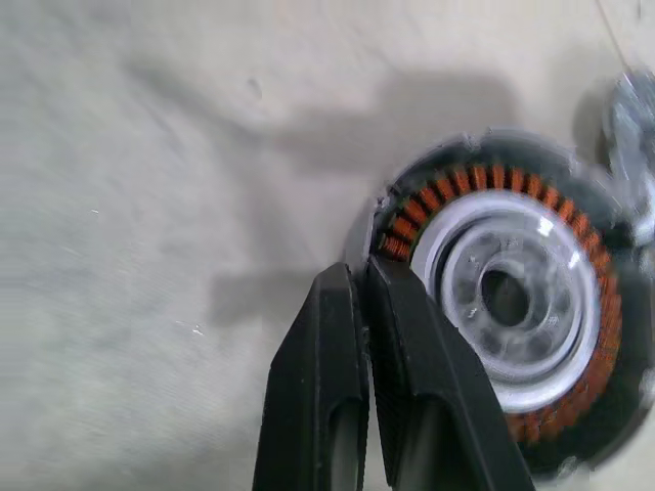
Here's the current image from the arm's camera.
> The spot at 399,338 — depth? I need it in m. Number only.
0.065
> What's the distance from my viewpoint to the motor housing at 501,349? I need it in m. Number only.
0.104
> Let me check the distance from the motor housing at 501,349 to the spot at 399,338. I need it in m. Number only.
0.053
> If you stretched a string from the spot at 543,343 straight to the spot at 110,172, how long would it be? I need it in m. Number only.
0.131
